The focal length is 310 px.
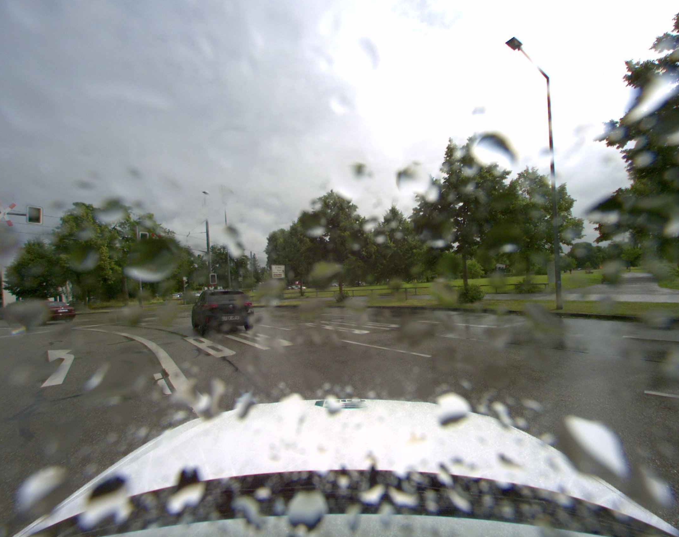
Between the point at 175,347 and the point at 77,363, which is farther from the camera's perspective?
the point at 175,347

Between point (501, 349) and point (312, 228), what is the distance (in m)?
18.3

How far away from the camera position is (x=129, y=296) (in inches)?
2000

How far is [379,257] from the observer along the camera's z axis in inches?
977

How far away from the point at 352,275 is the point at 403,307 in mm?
52725

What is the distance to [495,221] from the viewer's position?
17.6m

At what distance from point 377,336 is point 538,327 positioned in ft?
15.8

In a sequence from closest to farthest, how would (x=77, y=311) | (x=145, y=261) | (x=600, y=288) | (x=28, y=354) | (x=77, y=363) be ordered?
(x=77, y=363) < (x=28, y=354) < (x=77, y=311) < (x=600, y=288) < (x=145, y=261)

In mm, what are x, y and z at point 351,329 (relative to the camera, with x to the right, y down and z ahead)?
(404, 2044, 10341)

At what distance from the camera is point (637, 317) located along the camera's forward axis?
986 centimetres

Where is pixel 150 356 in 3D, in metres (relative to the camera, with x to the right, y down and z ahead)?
(-4.47, 2.06, 7.16)

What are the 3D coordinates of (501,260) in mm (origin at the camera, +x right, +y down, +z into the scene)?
(13170, -623, 25398)

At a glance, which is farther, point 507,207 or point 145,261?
point 145,261

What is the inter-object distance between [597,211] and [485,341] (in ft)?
28.0

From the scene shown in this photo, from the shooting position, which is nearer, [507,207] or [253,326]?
[253,326]

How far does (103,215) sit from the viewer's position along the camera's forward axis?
3816 centimetres

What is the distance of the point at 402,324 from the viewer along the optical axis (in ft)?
35.5

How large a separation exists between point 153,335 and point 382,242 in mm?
17396

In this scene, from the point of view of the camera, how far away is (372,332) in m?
9.43

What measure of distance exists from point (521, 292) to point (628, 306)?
30.1 feet

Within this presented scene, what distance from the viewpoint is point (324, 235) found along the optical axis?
2374 cm

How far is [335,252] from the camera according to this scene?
25.1m

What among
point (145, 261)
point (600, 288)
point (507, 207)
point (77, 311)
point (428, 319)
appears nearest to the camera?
point (428, 319)
